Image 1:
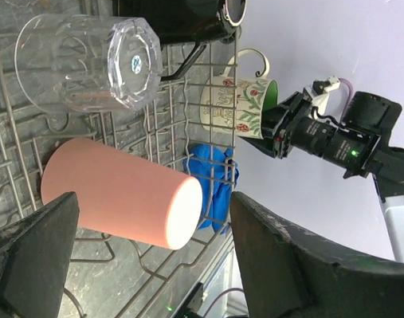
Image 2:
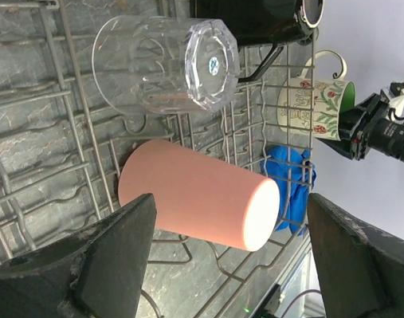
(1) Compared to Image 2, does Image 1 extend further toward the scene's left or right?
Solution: right
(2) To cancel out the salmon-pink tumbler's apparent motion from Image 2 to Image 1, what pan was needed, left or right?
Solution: left
